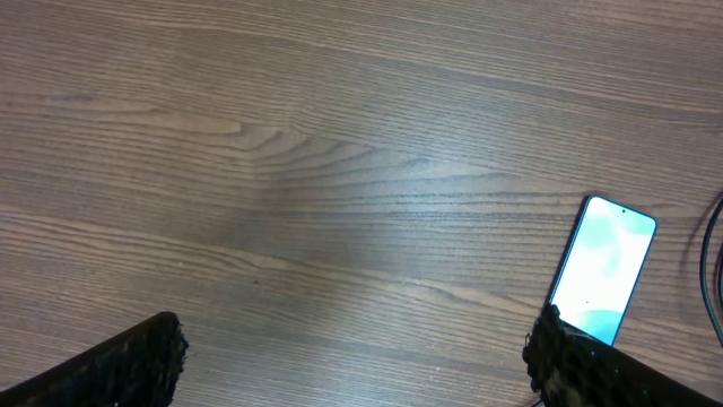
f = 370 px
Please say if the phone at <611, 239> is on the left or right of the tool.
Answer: Right.
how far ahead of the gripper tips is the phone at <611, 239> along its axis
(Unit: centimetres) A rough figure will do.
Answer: Approx. 24 cm.
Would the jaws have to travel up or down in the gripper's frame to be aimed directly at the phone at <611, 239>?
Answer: Down.
